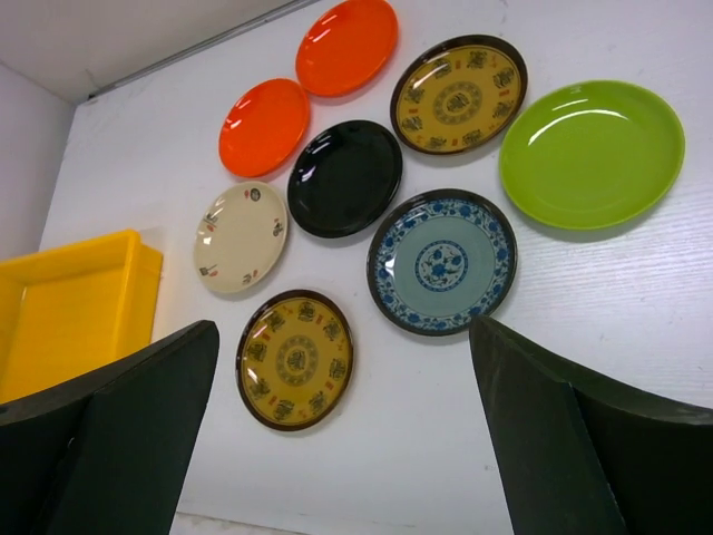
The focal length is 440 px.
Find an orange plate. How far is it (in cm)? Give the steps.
Pixel: (265, 123)
Edge pixels: (225, 166), (302, 89)
Size in pixels = sqrt((302 - 225)^2 + (166 - 89)^2) = 109 px
Real size: about 15.0 cm
Distance from the camera = focal length * real size / size in pixels = 440 * 15.0 / 109 = 60.6 cm
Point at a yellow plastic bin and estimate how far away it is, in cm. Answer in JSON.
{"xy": [78, 303], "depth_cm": 69.0}
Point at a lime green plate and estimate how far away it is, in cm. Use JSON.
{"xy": [593, 155], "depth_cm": 40.4}
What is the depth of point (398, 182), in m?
0.478
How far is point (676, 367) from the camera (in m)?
0.336
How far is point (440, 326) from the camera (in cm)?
41.9
